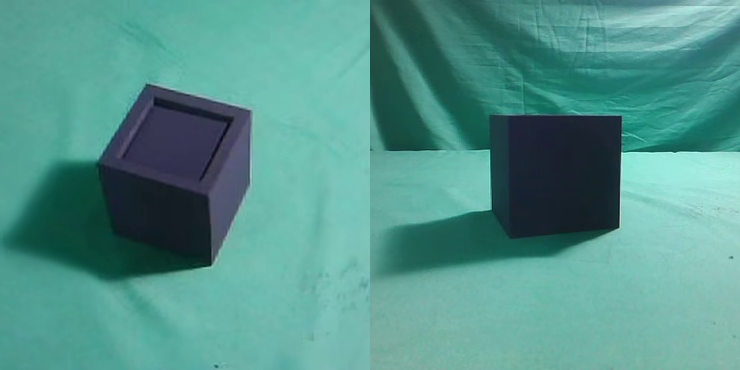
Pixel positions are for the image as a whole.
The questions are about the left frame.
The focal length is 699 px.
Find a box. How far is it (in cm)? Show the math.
Position in the image: (161, 210)
Opposite edges: (148, 244), (201, 98)
Span in the image = √((201 - 148)² + (244 - 98)²) = 155 px
Real span ≈ 11.2 cm
Depth = focal length · real span / span in the image = 699 · 11.2 / 155 = 50.5 cm
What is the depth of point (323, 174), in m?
0.551
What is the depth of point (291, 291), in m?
0.489
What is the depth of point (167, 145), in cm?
47.3
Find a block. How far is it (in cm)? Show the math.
Position in the image: (176, 142)
Opposite edges: (150, 243), (199, 98)
Span in the image = √((199 - 150)² + (243 - 98)²) = 153 px
Real span ≈ 10.9 cm
Depth = focal length · real span / span in the image = 699 · 10.9 / 153 = 49.8 cm
